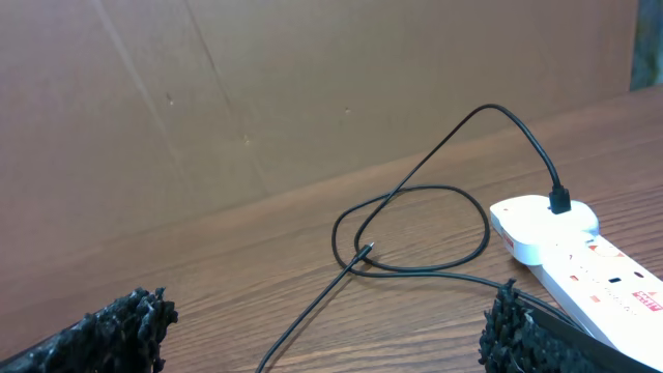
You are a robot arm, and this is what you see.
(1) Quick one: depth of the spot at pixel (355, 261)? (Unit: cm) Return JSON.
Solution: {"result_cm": 38.6}
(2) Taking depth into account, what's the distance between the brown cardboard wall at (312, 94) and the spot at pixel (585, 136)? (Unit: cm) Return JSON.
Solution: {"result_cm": 42.6}
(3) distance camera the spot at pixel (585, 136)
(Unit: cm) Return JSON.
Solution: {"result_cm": 49.1}
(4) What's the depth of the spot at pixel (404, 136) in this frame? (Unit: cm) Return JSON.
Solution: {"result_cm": 61.0}
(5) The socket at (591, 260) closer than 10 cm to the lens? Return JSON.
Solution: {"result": false}
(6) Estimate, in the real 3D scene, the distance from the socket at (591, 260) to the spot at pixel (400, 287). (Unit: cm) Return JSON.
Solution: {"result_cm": 16.3}
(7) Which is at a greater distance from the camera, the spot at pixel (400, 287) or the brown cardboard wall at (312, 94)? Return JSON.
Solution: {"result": "brown cardboard wall at (312, 94)"}
